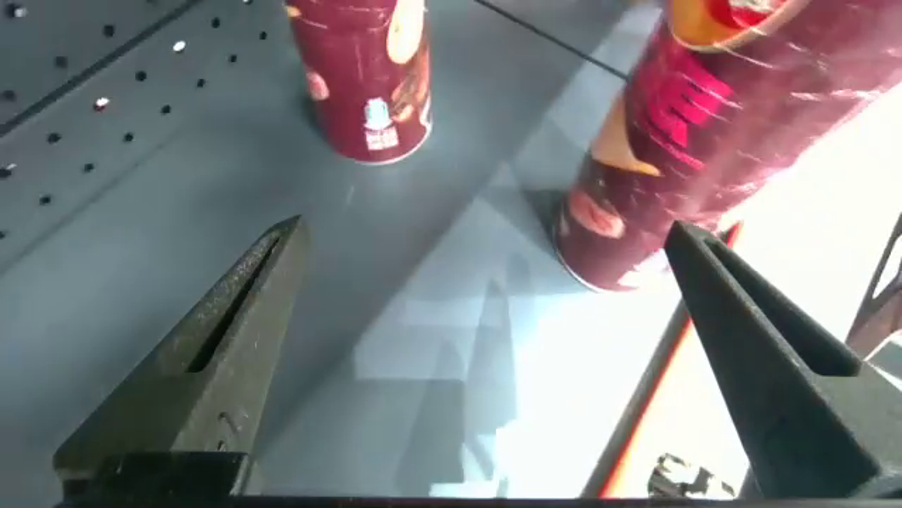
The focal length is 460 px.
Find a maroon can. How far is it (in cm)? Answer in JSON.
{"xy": [361, 37], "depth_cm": 19.0}
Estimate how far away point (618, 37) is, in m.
0.301
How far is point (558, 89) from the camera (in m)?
0.277
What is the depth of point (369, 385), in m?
0.192
